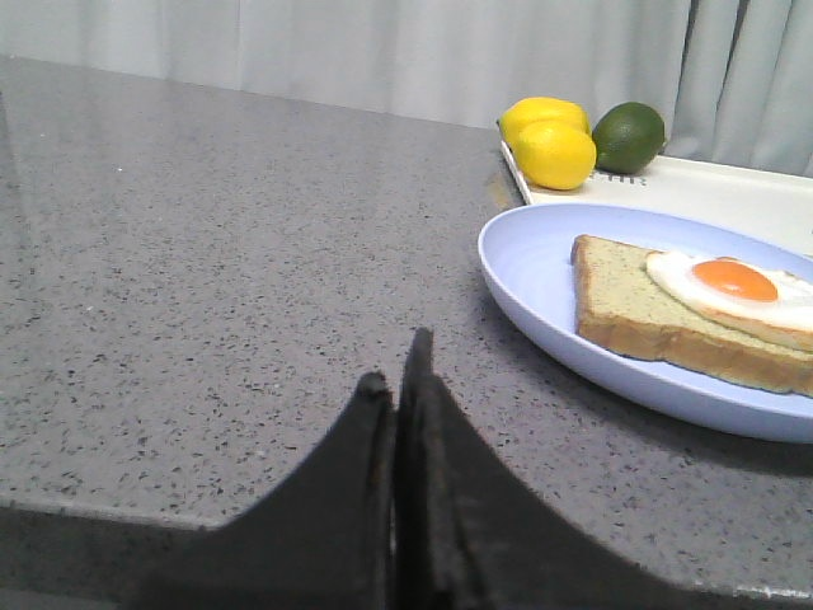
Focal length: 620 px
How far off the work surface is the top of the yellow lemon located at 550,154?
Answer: Its top is 2.1 in up.
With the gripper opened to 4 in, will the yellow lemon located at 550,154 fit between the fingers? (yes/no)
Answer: yes
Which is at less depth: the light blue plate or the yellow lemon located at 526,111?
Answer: The light blue plate is nearer.
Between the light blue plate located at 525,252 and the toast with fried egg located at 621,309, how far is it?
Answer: My estimate is 3.6 in.
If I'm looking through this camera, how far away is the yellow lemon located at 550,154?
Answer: I'd say 20.3 in.
